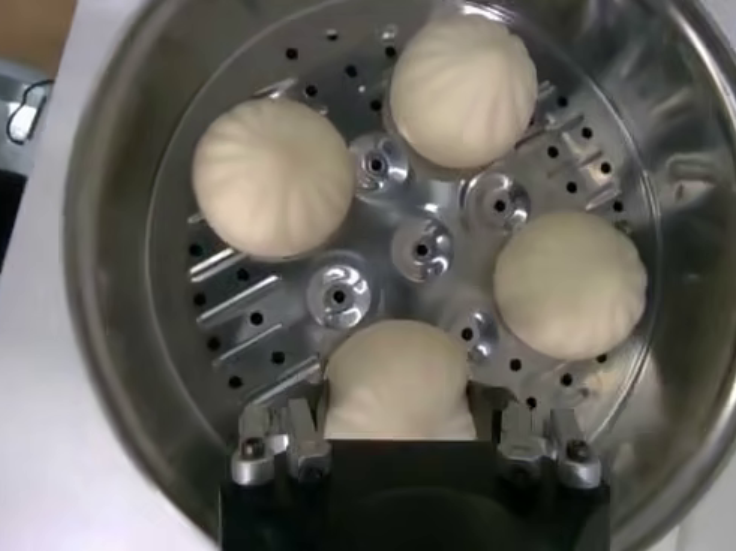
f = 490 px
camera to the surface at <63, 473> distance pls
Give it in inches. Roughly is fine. Close to 15 inches.
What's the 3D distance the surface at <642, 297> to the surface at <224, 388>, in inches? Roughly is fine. Looks like 8 inches.
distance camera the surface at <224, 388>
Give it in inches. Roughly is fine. The camera is 10 inches from the surface at <224, 388>.
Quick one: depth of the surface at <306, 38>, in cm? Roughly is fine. Roughly 25 centimeters from the viewpoint.
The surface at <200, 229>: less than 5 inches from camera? no
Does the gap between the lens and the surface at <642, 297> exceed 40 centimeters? no
